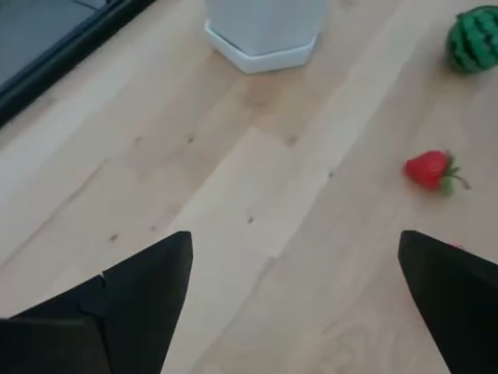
Q: Would lifting the small red strawberry located at (430, 169) straight up in the picture leave it on the right side of the image?
A: yes
Q: Measuring in pixels up from the bottom edge of the photo, is the green striped toy watermelon at a greater height than the small red strawberry located at (430, 169)?
A: yes
Q: To keep the green striped toy watermelon in view, which half of the photo should you cover, the right or left?
A: left
Q: Pushing it toward the image centre, which direction does the small red strawberry located at (430, 169) go: left or right?
A: left
Q: If the photo is revealed on screen with an upward wipe, which of the green striped toy watermelon or the small red strawberry located at (430, 169) shows up first?
A: the small red strawberry
